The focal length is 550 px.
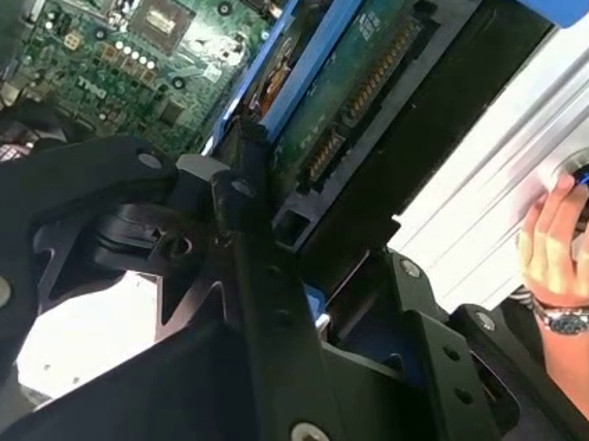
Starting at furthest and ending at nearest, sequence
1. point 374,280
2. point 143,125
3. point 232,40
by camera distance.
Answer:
point 143,125 > point 232,40 > point 374,280

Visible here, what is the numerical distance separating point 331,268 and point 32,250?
70 mm

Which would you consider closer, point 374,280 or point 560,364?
point 374,280

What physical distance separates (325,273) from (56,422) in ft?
0.254

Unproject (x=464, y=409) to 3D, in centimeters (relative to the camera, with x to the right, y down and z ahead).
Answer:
(2.5, 2.8, 8.4)

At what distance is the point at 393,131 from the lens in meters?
0.111

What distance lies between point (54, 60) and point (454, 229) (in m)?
0.412

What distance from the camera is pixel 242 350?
0.074 metres

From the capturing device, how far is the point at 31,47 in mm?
446

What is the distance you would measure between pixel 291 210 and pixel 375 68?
0.115ft

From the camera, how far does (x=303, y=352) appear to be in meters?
0.077

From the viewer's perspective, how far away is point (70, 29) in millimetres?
438

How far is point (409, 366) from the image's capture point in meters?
0.096

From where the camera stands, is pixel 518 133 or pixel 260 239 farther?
pixel 518 133

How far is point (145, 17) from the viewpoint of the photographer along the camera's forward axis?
43.3 centimetres

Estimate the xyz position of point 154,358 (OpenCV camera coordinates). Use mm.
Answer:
(-19, 18, 73)

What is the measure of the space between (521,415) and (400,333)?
0.026 metres

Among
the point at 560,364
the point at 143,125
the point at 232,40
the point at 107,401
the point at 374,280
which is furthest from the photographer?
the point at 560,364

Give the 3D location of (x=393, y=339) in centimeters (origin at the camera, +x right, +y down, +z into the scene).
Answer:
(1.9, 2.3, 10.7)

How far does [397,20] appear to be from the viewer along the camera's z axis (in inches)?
4.22

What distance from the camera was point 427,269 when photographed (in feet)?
1.969

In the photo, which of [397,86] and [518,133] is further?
[518,133]

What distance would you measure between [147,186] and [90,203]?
0.056ft
